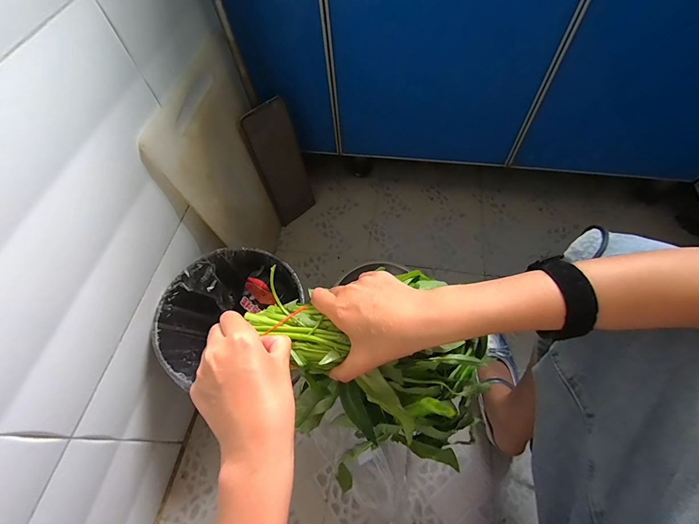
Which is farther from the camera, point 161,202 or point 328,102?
point 328,102

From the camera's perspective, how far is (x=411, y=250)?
0.89 meters

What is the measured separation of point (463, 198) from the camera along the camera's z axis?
0.99m

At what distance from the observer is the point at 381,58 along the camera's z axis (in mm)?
805

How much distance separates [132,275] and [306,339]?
13.49 inches

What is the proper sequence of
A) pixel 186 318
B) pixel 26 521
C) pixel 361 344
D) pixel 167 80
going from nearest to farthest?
pixel 361 344 < pixel 26 521 < pixel 167 80 < pixel 186 318

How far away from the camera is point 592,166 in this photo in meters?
0.86

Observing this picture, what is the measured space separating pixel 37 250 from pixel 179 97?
0.32 meters

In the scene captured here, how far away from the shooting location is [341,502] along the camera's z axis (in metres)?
0.62

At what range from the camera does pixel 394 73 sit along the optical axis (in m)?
0.82

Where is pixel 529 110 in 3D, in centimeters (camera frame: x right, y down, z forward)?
(40.6, -34.3, 74.9)

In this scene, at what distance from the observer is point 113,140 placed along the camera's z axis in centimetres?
44.3

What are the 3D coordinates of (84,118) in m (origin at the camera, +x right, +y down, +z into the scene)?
(-0.325, -0.176, 0.407)

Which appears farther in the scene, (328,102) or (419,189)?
(419,189)

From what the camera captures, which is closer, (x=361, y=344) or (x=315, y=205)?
(x=361, y=344)

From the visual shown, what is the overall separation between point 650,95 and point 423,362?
644 mm

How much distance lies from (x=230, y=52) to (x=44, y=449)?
68.5 cm

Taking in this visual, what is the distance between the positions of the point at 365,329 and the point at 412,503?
513 mm

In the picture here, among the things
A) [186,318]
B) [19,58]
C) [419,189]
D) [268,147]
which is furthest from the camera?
[419,189]

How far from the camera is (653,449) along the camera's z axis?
0.989ft

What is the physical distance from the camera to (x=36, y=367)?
38.2 cm

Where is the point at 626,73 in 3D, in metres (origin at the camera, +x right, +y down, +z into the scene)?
(0.470, -0.320, 0.563)

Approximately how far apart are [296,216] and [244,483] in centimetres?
78.0
